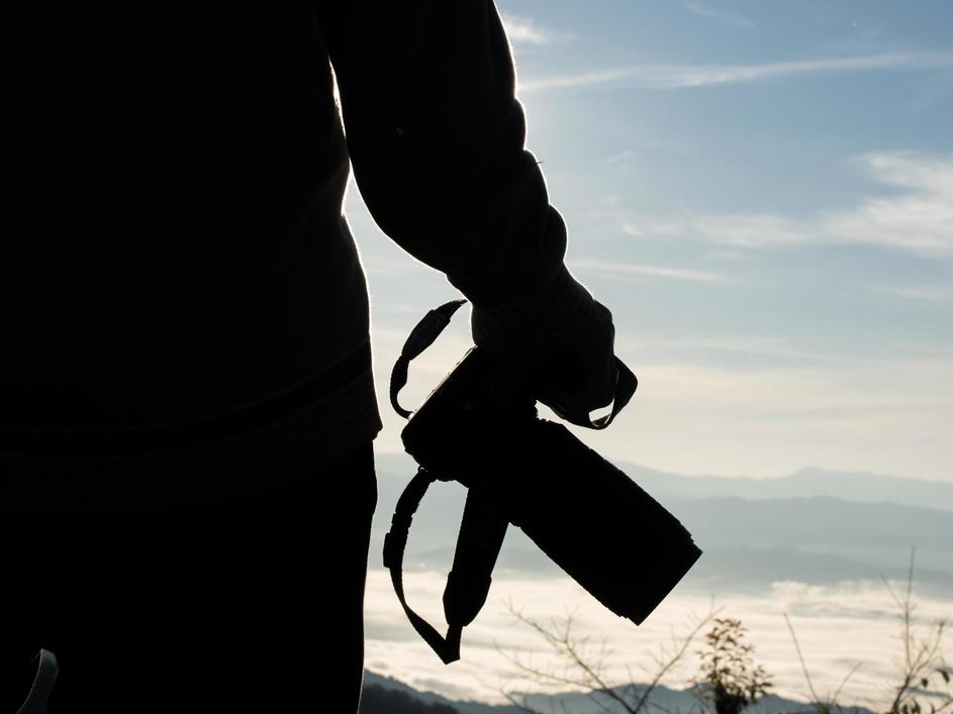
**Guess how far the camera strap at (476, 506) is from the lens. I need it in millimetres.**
Around 849 millimetres.

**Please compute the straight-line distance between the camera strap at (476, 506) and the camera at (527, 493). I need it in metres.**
Just about 0.031 metres.

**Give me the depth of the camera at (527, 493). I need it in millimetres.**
It's about 841 millimetres away.

